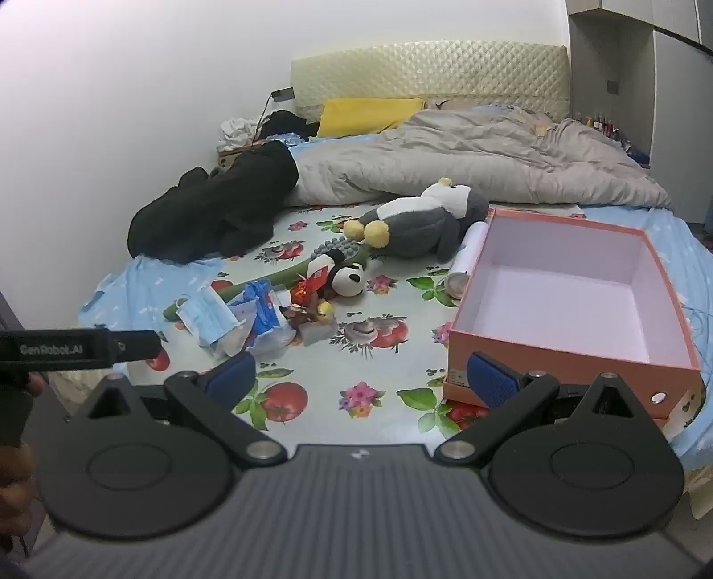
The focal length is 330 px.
Out of the spot at (87,207) and the spot at (307,27), the one further from the camera is the spot at (307,27).
The 3D distance between the spot at (87,207) and the spot at (144,327) comes to 94 centimetres.
In this image, the depth of the spot at (462,219) is roughly 65 centimetres.
The camera sees the spot at (528,341) at a depth of 44 centimetres.
The depth of the spot at (389,337) is 50 centimetres.
Out of the spot at (268,422) and the spot at (144,327), closest to the camera is the spot at (268,422).
distance from the spot at (528,341) to the spot at (389,337) is roughly 21 centimetres
